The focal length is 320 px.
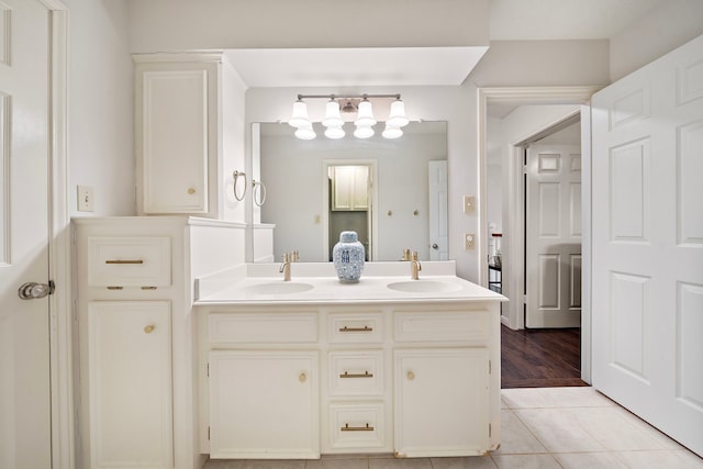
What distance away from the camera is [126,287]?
4.45 feet

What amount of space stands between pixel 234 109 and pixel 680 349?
2.67 meters

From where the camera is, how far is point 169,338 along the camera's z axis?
137 centimetres

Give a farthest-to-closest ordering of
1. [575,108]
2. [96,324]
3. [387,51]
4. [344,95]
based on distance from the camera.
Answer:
[575,108]
[344,95]
[387,51]
[96,324]

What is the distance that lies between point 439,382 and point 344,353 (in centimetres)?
44

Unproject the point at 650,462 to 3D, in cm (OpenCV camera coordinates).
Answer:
(138, 105, 147)

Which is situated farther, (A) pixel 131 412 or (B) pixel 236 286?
(B) pixel 236 286

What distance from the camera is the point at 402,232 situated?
2041mm

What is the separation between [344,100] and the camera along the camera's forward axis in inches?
78.5

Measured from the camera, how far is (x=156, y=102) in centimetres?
168

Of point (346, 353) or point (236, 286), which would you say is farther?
point (236, 286)

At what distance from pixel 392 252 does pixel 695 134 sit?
1.57 metres

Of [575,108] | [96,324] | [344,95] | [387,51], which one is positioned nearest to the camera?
[96,324]

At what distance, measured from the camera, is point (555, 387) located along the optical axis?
7.18ft

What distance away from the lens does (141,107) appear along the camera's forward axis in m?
1.68

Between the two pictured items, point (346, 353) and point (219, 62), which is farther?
point (219, 62)

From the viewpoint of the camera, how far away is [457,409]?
56.2 inches

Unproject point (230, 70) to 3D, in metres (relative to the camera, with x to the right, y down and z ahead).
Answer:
(-0.68, -0.91, 1.79)

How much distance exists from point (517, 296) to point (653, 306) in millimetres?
1672

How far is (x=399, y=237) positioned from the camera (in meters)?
2.04

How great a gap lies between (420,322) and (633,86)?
180 cm

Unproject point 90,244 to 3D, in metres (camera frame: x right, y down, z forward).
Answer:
(-1.10, 0.04, 1.35)

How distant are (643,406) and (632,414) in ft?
0.36
